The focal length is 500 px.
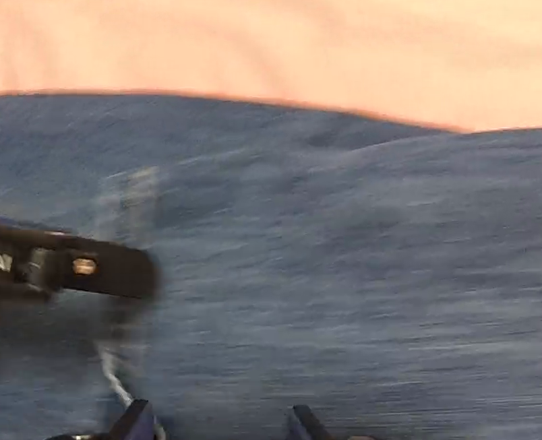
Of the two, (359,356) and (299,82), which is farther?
(299,82)

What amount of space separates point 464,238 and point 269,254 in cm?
9.6

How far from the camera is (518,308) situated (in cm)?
21.5

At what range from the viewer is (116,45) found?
1.242 feet

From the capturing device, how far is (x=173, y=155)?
282mm

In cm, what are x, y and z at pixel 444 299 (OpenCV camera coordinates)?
(8.0, 3.4, 22.1)

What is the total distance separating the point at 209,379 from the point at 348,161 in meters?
0.133

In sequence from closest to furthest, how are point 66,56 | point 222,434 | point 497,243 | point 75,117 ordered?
point 222,434 → point 497,243 → point 75,117 → point 66,56

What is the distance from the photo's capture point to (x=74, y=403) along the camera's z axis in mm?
204

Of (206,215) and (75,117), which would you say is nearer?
(206,215)

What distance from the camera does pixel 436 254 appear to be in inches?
9.22

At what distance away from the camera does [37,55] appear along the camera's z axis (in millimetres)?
391

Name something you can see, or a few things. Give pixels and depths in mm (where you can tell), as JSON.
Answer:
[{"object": "pants", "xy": [396, 279], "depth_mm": 229}, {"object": "pale thread", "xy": [114, 373]}]

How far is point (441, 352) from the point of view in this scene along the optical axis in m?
0.208

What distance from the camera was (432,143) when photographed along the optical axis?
270 millimetres

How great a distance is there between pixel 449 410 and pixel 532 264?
8.6cm

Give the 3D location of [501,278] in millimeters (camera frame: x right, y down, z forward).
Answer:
(110, 24, 224)
